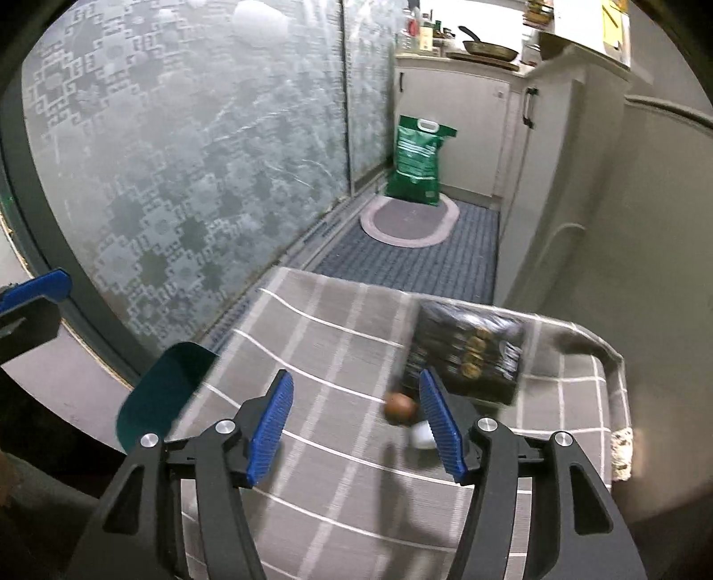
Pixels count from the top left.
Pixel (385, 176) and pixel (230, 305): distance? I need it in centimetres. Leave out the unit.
105.7
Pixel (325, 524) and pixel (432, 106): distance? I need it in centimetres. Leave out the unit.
139.3
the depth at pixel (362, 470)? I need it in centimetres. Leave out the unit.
13.1
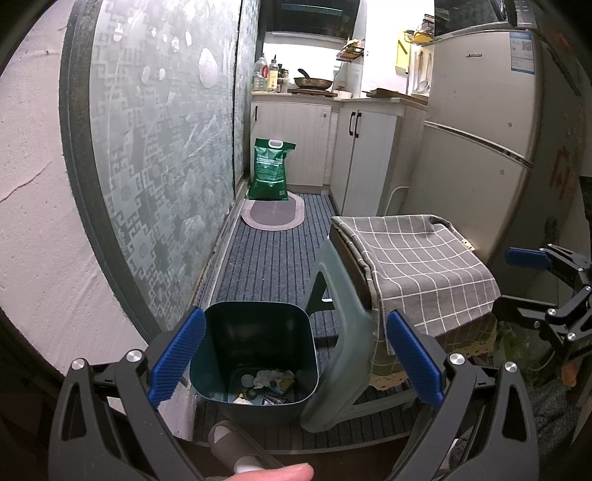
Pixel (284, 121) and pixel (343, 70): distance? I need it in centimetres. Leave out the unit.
84.1
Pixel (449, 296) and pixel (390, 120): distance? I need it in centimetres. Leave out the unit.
62.8
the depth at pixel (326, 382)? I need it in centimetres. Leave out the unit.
35.8
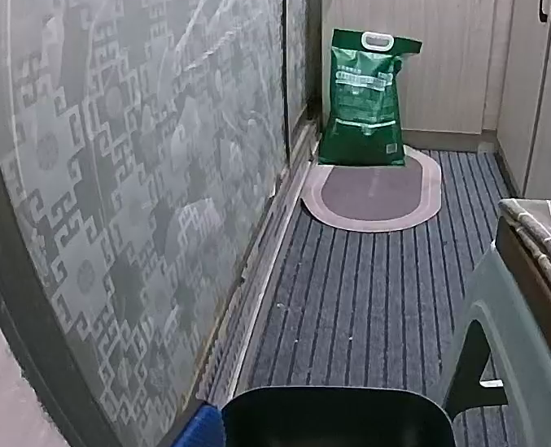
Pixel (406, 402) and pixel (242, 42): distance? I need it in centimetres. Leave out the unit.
63.9
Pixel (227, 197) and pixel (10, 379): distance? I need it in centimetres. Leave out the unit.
57.5
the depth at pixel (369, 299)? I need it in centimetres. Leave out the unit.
99.7
